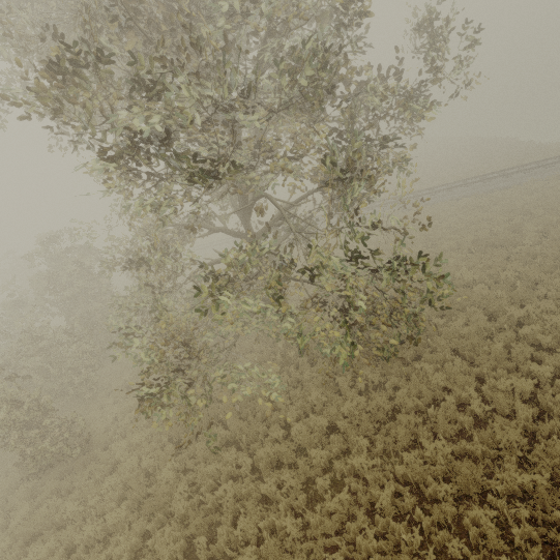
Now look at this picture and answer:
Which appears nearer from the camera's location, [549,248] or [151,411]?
[151,411]

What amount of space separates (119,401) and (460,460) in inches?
519

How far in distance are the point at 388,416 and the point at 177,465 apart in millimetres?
6434

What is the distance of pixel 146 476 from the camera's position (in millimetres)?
10622

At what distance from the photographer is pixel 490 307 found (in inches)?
489

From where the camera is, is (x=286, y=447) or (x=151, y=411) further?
(x=286, y=447)

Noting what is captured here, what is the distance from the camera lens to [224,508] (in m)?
8.35

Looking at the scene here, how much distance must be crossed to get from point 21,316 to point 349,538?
20.0m

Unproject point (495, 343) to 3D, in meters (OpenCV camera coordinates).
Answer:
(6.64, 1.93, 10.69)

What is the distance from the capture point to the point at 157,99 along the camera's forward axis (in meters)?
4.67

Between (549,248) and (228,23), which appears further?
(549,248)

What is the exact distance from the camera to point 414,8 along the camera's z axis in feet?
29.9

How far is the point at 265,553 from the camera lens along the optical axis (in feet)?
23.8

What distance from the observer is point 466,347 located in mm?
11000

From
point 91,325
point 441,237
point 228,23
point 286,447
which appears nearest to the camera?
point 228,23

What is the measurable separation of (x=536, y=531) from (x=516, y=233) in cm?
1410

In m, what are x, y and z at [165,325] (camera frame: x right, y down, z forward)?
(-2.70, 1.05, 7.67)

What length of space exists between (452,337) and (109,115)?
11.6 m

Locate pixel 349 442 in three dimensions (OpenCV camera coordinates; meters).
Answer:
(1.78, 4.24, 8.98)

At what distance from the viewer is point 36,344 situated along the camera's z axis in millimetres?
14500

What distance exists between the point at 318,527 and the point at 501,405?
536cm

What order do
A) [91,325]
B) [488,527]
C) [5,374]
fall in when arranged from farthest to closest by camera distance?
[91,325]
[5,374]
[488,527]
